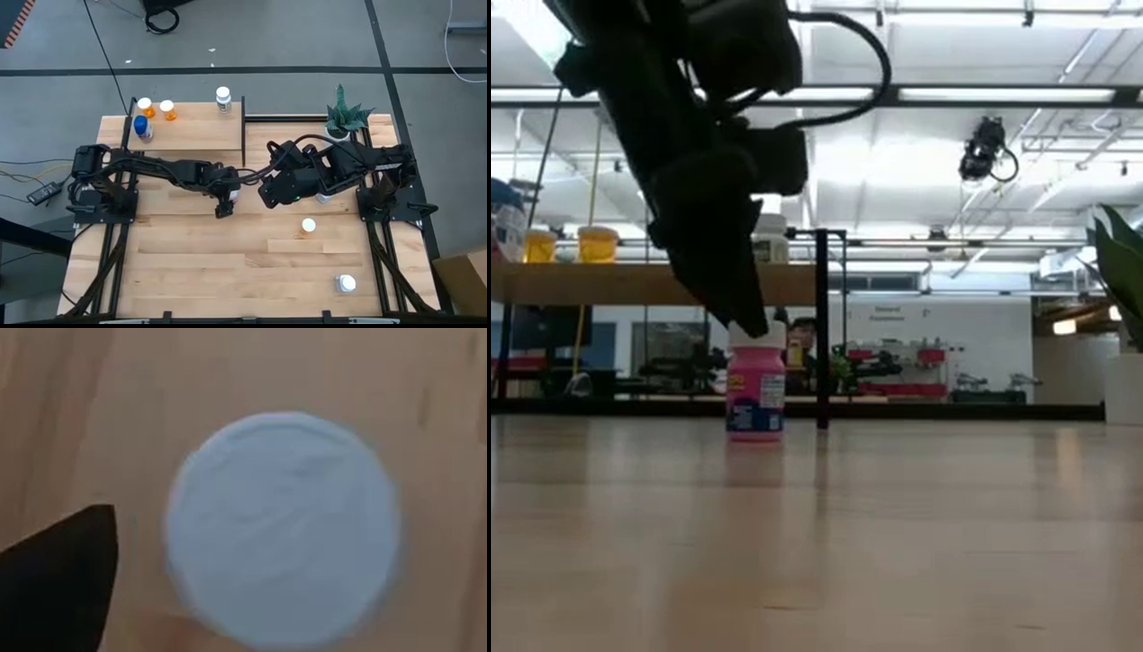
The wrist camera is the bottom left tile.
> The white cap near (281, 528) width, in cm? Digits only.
3.8
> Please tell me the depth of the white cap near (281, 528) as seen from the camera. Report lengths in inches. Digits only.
3.9
